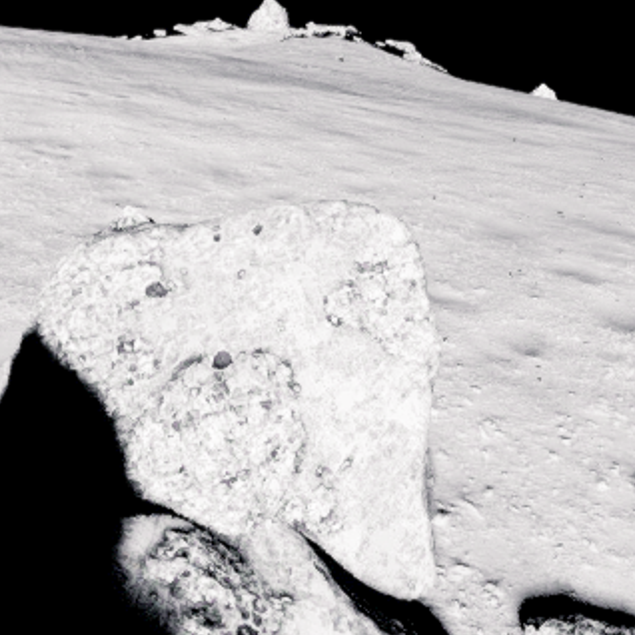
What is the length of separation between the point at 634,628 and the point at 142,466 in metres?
2.86

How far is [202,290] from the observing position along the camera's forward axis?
3.76 m

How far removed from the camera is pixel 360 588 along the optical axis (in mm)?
3740

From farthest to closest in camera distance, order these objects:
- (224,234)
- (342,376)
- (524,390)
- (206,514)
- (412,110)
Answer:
(412,110) → (524,390) → (224,234) → (342,376) → (206,514)

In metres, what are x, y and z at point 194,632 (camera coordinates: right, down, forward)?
(-0.55, 1.32, 2.90)

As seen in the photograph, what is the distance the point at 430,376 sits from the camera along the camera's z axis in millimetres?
3890

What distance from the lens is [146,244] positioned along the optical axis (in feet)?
12.8

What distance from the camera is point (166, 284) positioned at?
3.79 m

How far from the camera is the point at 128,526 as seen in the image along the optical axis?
321 centimetres

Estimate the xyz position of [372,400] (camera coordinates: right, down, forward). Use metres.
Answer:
(0.28, 0.44, 3.74)

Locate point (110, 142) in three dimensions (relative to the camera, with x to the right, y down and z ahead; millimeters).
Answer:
(-3629, -3062, 10537)

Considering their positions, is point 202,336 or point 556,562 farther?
point 556,562

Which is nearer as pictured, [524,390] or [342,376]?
[342,376]

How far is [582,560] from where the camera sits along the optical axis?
455cm

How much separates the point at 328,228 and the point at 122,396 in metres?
1.55

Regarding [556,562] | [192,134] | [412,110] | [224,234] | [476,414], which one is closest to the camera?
[224,234]

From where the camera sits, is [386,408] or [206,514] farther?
[386,408]

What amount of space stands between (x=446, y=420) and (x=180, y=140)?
7.76 metres

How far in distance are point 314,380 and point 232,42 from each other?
4416 centimetres

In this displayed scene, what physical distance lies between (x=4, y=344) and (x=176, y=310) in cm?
259

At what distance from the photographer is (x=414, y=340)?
3.79 meters

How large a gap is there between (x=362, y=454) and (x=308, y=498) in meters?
0.38

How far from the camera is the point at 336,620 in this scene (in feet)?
10.8
